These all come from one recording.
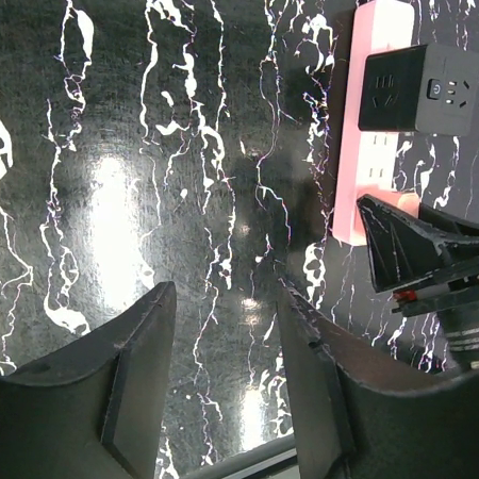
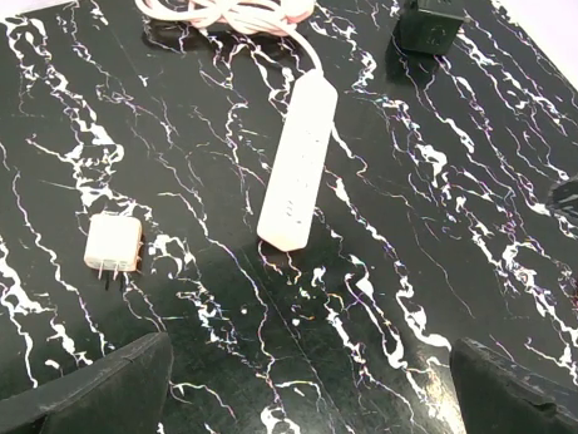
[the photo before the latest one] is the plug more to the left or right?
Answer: right
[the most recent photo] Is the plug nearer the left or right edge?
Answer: left
